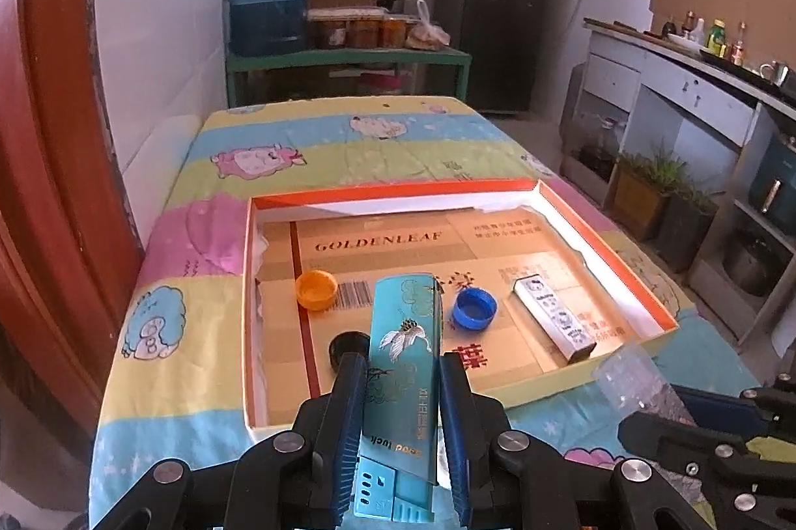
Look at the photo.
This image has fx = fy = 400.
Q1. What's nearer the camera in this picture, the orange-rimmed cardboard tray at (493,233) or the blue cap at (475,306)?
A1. The blue cap.

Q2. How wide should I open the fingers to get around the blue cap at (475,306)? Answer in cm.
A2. 3.1 cm.

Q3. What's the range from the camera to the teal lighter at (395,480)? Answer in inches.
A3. 4.0 in.

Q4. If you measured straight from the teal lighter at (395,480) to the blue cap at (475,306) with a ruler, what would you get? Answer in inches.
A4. 7.9 in.

